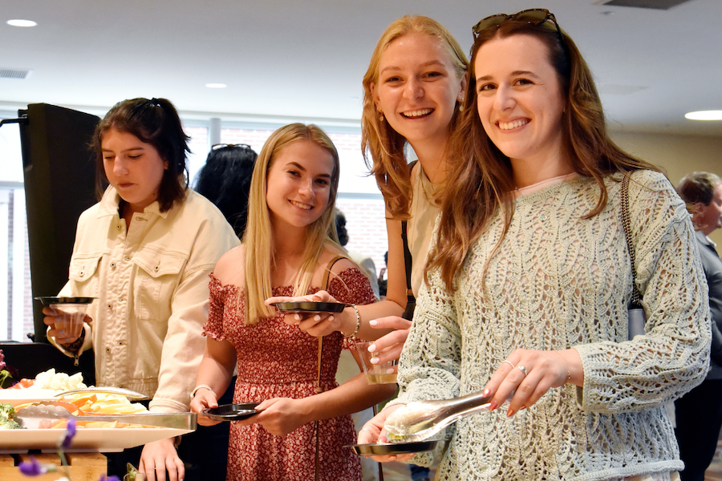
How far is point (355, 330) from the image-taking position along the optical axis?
6.34 feet

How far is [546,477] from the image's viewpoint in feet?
4.17

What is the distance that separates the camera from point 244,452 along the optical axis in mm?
2057

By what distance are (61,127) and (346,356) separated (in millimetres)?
1523

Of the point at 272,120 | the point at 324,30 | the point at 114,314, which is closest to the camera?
the point at 114,314

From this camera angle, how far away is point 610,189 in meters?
1.33

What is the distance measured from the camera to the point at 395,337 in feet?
5.51

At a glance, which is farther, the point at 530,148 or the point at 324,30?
the point at 324,30

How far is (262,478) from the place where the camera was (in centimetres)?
203

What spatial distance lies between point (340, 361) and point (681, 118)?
8502mm

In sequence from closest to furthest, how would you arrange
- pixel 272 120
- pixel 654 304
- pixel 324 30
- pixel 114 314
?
1. pixel 654 304
2. pixel 114 314
3. pixel 324 30
4. pixel 272 120

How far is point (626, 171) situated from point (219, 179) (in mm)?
2054

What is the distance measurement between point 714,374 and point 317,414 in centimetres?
229

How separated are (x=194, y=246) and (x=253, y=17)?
4.33 m

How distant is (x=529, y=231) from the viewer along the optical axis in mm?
1367

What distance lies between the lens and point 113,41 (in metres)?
6.79

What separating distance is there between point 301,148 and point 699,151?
10.8 meters

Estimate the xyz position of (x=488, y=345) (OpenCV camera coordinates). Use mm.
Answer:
(232, 191, 1357)

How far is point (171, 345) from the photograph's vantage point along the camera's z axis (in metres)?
2.17

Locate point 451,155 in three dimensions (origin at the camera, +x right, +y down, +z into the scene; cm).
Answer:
(20, -19, 167)

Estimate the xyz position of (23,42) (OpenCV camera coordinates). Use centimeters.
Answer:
(-307, -180, 682)

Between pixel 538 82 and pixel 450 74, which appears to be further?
pixel 450 74
